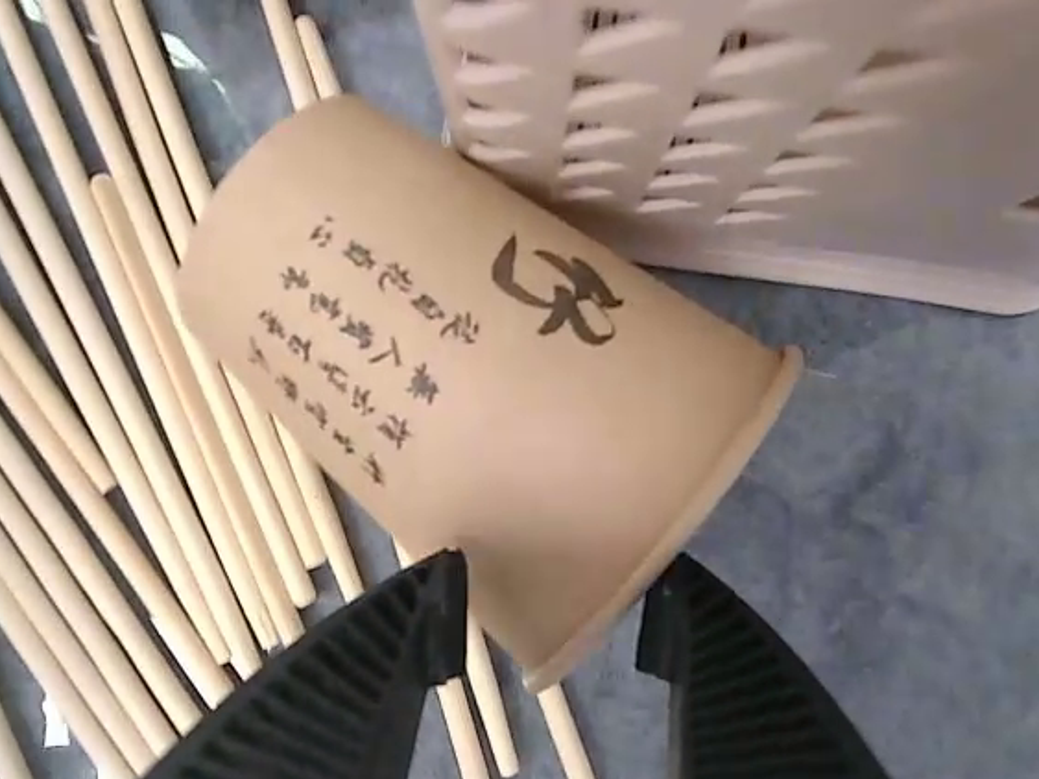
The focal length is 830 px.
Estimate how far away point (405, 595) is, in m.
0.116
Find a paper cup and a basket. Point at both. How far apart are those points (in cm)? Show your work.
Paper cup: pixel (478, 408), depth ≈ 12.3 cm
Basket: pixel (753, 130), depth ≈ 11.6 cm
Difference in the image plane ≈ 5.4 cm
Depth difference = 12.3 - 11.6 = 0.7 cm
Straight-line distance = sqrt(difference in the image plane^2 + depth difference^2) = sqrt(5.4^2 + 0.7^2) = 5.4 cm
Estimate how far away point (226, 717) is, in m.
0.092
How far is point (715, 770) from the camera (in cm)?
8.6
